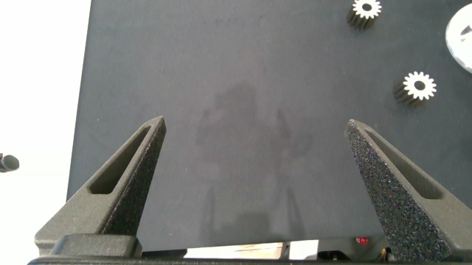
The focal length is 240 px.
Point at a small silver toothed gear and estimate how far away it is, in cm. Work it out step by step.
Position in the image: (415, 90)
Endpoints: (404, 79), (427, 99)
Apparent span = √((427 − 404)² + (99 − 79)²) = 30 px
Physical span ≈ 3.9 cm
Depth = focal length × physical span / apparent span = 240 × 3.9 / 30 = 31.2 cm
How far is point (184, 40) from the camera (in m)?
0.395
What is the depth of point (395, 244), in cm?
8.5
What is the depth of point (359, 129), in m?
0.112
